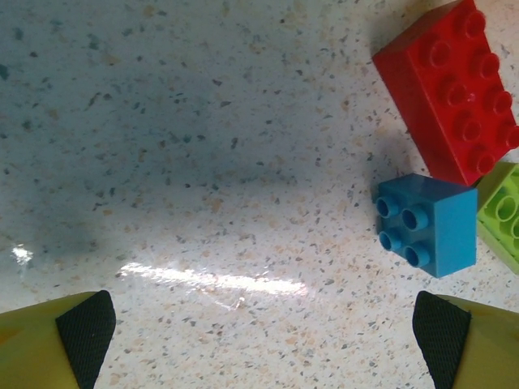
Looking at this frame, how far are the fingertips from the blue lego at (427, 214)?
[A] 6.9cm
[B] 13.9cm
[A] 6.9cm

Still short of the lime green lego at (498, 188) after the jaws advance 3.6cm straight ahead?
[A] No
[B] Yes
[B] Yes

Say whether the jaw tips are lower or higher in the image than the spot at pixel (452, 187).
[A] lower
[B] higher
[A] lower

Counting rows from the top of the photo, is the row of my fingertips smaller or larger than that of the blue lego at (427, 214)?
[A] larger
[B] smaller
[A] larger

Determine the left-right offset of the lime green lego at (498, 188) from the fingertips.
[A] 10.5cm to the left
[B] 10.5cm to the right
[B] 10.5cm to the right

